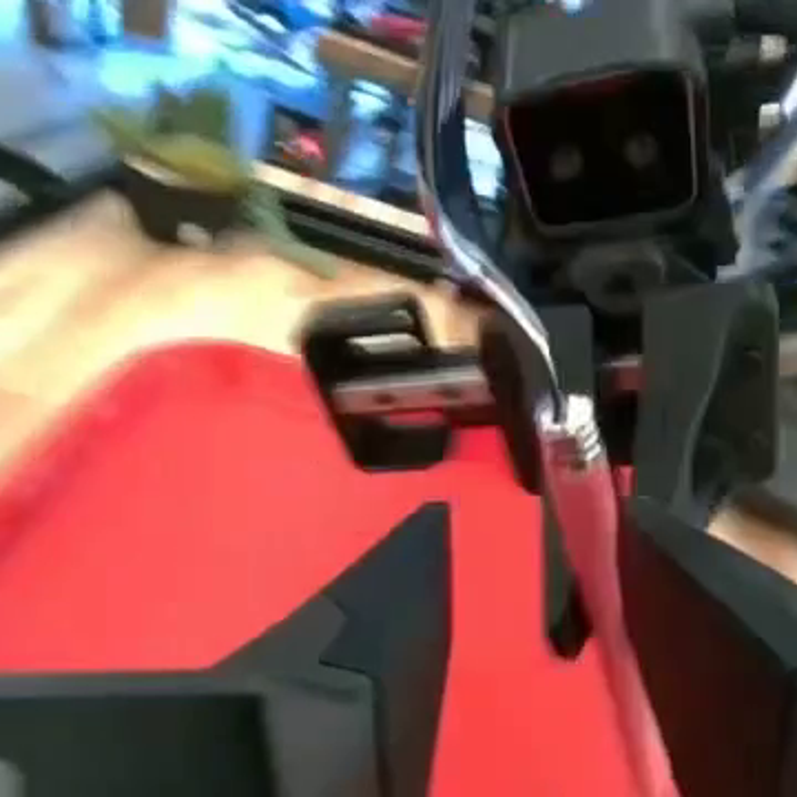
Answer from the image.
L/R offset to the handle at (583,521) from the tips? Roughly is fine. 10 millimetres right, approximately.
How far must the jaws travel forward to reach the level of the handle at (583,521)? Roughly is fine. 11 millimetres forward.
